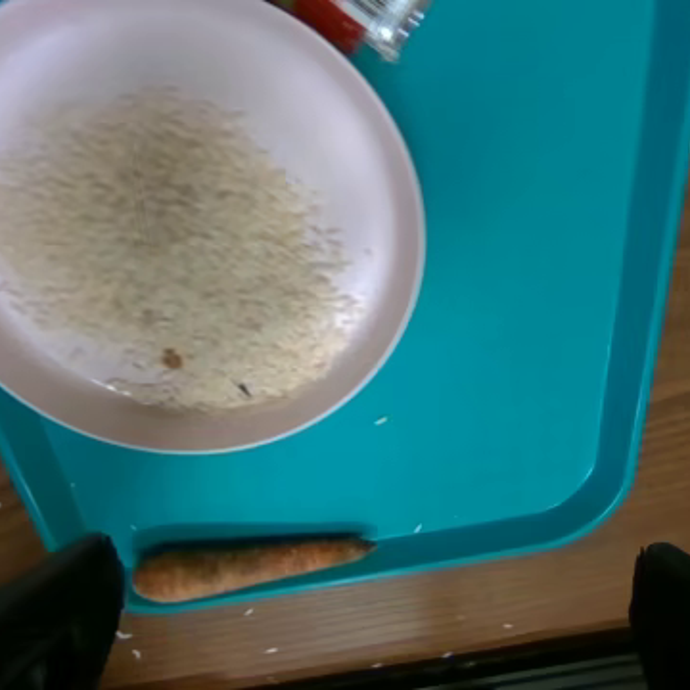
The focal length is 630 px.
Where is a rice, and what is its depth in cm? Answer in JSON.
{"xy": [161, 257], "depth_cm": 23.6}
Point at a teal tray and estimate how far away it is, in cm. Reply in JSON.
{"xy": [541, 94], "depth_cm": 24.3}
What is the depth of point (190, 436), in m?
0.28
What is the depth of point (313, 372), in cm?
28.1
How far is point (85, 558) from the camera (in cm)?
8.5
